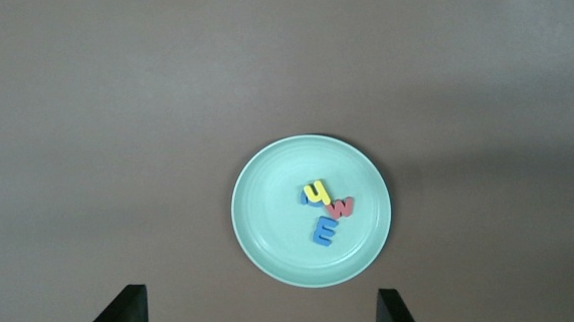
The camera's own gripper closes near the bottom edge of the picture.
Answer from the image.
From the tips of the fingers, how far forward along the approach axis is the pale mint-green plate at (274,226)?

around 35 centimeters

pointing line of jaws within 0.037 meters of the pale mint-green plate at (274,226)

no

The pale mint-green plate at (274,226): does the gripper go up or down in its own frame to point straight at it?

down

